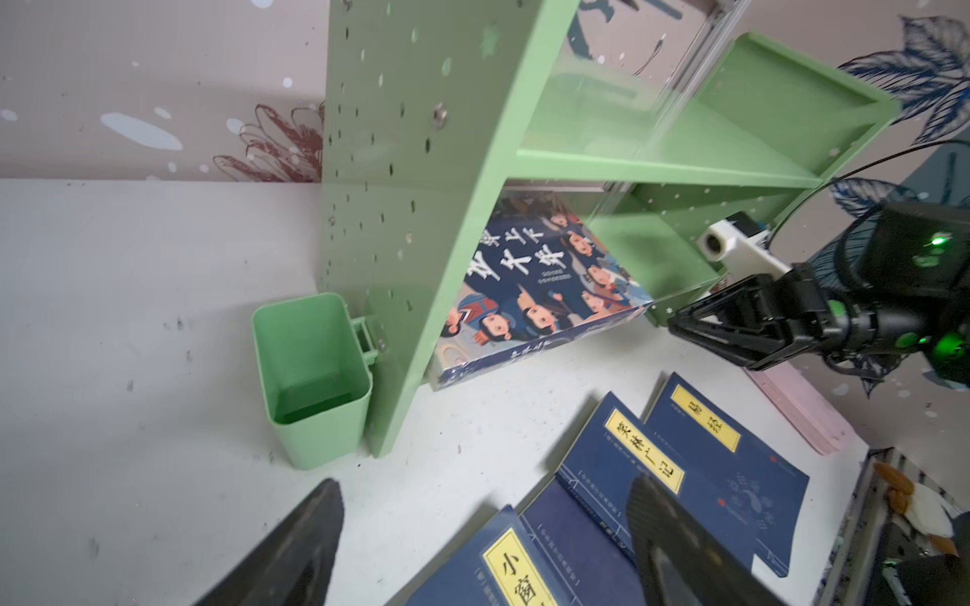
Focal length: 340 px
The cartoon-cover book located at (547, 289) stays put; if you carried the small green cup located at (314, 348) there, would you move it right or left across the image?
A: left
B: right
B
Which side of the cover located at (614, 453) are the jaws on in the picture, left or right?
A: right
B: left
B
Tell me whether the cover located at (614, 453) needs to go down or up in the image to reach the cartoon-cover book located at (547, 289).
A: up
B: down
A
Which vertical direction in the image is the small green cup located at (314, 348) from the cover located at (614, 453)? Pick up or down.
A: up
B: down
A
